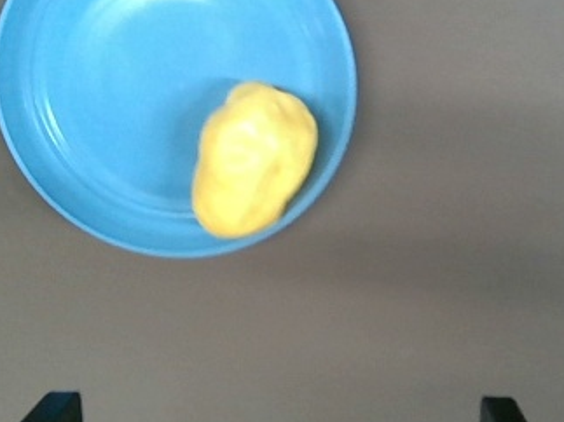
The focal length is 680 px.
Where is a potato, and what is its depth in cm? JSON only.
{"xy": [255, 156], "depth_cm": 35.5}
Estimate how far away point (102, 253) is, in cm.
41.9
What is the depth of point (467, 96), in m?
0.415
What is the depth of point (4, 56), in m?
0.368
